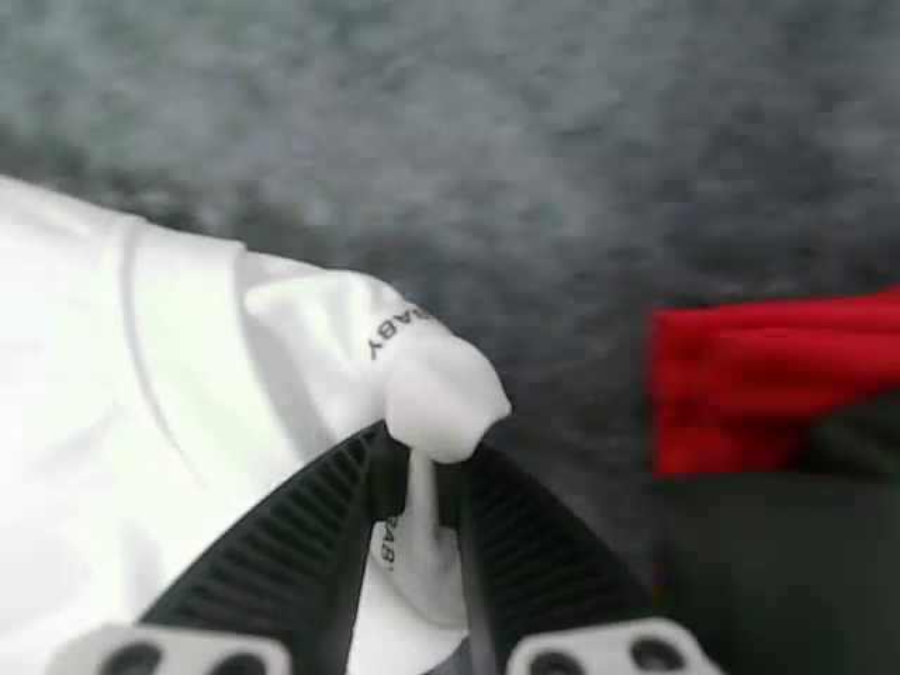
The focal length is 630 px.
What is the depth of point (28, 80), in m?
0.119
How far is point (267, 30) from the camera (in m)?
0.121
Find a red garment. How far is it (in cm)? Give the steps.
Position in the image: (760, 371)
Endpoints: (769, 303), (785, 460)
Apparent span = sqrt((785 - 769)^2 + (460 - 303)^2) = 158 px
True span: about 2.8 cm
Depth = focal length * true span / apparent span = 630 * 2.8 / 158 = 11.2 cm
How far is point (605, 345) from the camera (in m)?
0.138
